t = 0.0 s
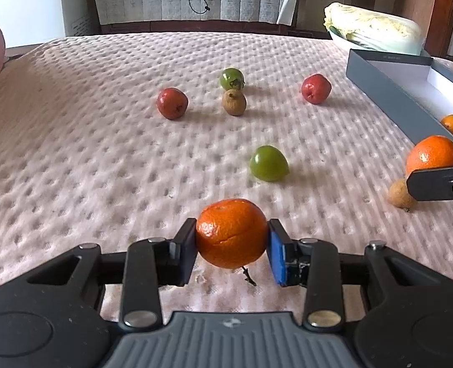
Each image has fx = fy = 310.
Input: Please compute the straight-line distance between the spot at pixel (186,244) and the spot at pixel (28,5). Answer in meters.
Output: 1.933 metres.
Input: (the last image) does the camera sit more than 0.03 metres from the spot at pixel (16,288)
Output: Yep.
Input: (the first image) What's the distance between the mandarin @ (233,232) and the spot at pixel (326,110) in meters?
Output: 0.248 metres.
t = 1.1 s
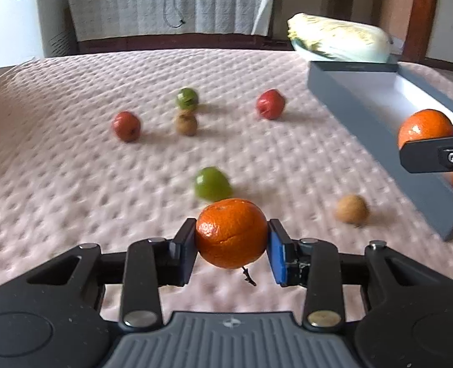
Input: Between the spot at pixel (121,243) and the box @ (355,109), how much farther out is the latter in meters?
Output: 0.105 metres.
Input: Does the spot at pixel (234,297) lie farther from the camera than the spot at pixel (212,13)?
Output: Nope.
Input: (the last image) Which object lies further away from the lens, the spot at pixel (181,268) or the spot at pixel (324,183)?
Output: The spot at pixel (324,183).
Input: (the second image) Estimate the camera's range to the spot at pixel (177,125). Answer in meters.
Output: 0.314 metres.
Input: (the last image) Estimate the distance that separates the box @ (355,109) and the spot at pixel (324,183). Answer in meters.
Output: 0.110 metres.
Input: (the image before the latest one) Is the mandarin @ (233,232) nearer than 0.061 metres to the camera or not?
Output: Nope.
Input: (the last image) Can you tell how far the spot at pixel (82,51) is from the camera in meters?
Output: 1.706 metres.
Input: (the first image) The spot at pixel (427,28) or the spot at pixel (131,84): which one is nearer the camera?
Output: The spot at pixel (131,84).
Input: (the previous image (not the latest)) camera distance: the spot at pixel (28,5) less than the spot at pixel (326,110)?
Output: Nope.
